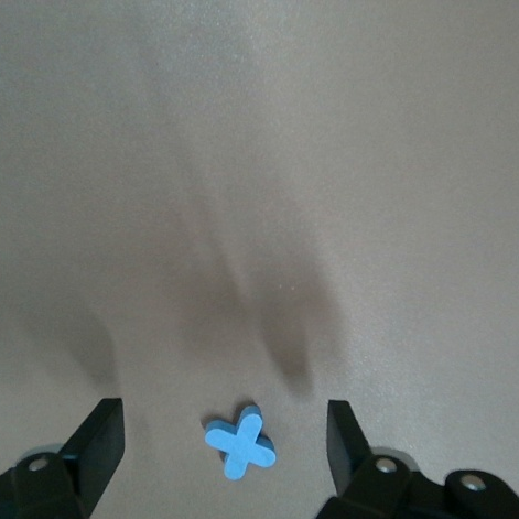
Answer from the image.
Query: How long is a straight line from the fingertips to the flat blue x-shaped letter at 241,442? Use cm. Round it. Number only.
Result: 1
